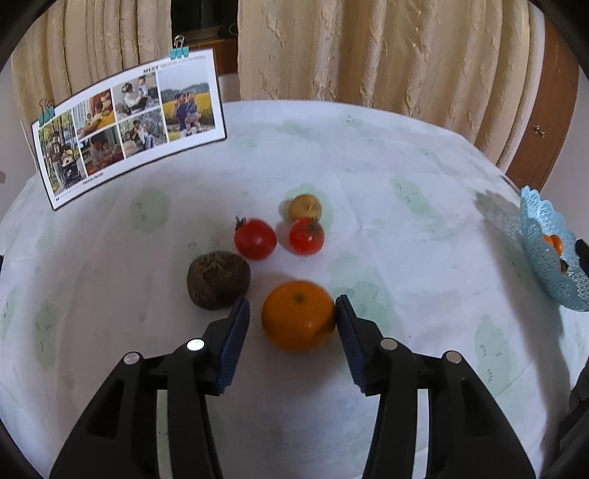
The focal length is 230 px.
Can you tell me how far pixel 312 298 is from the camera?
108mm

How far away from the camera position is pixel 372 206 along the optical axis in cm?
20.4

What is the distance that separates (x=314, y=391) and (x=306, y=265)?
84 mm

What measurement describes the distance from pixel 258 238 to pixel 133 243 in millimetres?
116

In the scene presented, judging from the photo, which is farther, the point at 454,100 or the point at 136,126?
the point at 454,100

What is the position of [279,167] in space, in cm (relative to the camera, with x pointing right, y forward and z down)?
(-1.4, 23.9, -8.3)

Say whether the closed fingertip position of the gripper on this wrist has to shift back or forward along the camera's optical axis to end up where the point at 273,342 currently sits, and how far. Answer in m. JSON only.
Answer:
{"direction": "back", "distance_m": 0.024}

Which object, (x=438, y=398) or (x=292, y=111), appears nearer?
(x=438, y=398)

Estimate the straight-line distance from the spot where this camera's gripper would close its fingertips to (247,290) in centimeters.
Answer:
3.1

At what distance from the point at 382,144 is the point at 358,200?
16.2 centimetres

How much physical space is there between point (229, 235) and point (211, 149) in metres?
0.163

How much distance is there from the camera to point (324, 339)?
0.106 m

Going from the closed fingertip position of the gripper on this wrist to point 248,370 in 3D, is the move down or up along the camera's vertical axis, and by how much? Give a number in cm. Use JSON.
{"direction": "down", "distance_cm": 3.5}

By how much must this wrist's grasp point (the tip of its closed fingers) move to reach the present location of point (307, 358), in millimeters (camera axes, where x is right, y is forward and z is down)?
(9, -15, 30)

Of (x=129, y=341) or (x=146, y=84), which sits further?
(x=146, y=84)

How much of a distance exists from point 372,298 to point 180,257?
141 millimetres

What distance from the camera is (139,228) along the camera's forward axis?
0.173m

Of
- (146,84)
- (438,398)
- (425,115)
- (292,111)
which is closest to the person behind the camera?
(438,398)

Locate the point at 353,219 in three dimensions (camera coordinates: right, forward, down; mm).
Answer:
(53, 191, -21)

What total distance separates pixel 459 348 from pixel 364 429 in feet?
0.288

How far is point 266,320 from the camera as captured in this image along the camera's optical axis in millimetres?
108

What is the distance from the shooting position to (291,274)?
0.152 m

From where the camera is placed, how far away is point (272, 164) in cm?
24.3

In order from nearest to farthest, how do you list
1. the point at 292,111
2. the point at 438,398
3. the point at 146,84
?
the point at 438,398 < the point at 146,84 < the point at 292,111

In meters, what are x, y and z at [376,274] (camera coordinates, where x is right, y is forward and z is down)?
(0.061, 0.155, 0.023)

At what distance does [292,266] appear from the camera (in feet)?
0.514

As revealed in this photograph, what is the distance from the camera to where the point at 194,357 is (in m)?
0.068
